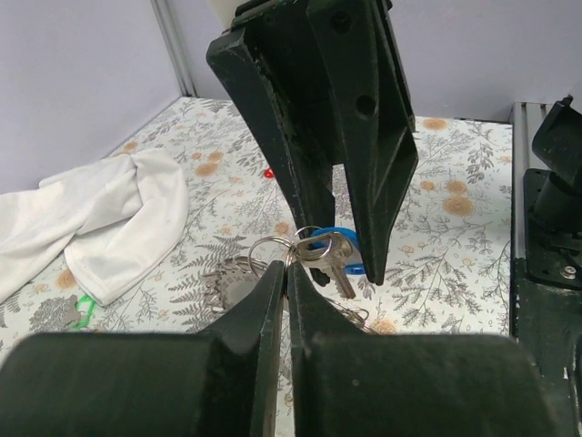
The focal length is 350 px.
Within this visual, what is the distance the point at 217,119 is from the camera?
74.6 cm

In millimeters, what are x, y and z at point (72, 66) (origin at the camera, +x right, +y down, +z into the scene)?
(-398, -281, 630)

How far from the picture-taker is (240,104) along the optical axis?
16.0 cm

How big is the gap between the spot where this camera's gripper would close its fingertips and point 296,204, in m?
0.035

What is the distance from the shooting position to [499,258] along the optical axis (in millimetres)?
407

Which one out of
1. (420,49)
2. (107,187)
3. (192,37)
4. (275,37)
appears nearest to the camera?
(275,37)

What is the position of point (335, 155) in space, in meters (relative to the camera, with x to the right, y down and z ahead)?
(0.024, -0.039, 0.205)

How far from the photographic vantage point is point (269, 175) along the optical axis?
1.899 feet

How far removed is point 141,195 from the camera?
53.4cm

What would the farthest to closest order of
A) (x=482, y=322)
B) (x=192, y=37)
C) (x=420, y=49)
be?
(x=192, y=37)
(x=420, y=49)
(x=482, y=322)

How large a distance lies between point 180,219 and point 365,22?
0.434 meters

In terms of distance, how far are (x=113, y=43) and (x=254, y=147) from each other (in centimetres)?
36.4

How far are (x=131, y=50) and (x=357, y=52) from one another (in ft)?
2.526

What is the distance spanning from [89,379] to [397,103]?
0.542 ft

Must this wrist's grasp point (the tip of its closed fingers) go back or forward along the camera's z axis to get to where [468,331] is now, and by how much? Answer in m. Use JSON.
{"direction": "forward", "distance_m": 0.202}

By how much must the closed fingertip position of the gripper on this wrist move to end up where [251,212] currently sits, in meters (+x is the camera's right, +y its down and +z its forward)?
(-0.057, -0.034, 0.370)

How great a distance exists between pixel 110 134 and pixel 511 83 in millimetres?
782

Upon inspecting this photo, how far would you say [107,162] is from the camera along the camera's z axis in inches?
22.96

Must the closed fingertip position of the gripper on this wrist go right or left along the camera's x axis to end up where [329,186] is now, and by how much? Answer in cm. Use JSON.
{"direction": "right", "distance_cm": 2.4}

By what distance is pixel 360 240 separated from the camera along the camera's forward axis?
6.24 inches

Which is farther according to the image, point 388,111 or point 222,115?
point 222,115

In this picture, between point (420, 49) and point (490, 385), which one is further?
point (420, 49)

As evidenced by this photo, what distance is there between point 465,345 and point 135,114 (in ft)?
2.843

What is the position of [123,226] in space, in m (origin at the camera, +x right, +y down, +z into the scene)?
(-0.255, 0.005, 0.528)

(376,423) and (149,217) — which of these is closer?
(376,423)

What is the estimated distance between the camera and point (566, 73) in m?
0.589

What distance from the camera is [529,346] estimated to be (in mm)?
331
